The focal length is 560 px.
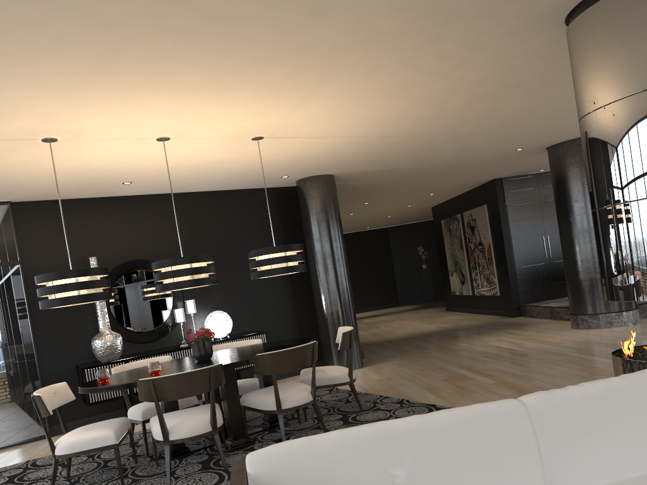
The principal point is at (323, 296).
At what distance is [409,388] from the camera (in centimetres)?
607

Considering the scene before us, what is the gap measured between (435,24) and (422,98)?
4.82 feet

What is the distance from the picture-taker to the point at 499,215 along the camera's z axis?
1086 cm

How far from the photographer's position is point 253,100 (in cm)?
422

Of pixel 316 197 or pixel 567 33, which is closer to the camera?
pixel 567 33

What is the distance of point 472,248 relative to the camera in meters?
12.3

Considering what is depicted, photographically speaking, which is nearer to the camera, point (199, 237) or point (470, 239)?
point (199, 237)

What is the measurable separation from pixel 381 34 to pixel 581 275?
19.5 feet

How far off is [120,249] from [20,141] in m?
2.67

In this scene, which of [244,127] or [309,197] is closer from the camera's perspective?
[244,127]

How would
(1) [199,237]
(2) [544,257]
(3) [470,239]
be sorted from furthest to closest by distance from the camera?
1. (3) [470,239]
2. (2) [544,257]
3. (1) [199,237]

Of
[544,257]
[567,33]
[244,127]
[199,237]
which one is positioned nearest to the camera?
[567,33]

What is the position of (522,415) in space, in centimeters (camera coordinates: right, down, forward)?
(67, 40, 188)

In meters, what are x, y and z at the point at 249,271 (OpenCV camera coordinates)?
(-1.04, -0.34, 7.78)

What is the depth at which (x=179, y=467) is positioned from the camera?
4.42 metres

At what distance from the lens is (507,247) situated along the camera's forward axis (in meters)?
10.9

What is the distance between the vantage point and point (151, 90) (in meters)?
3.73

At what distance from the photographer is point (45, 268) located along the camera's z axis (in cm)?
650

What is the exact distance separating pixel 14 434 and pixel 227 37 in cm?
523

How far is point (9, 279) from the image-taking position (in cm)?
631

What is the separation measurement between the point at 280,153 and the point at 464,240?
7630 mm

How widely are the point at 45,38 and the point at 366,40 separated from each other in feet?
5.96

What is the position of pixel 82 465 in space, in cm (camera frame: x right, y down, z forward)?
(-213, 150, 492)
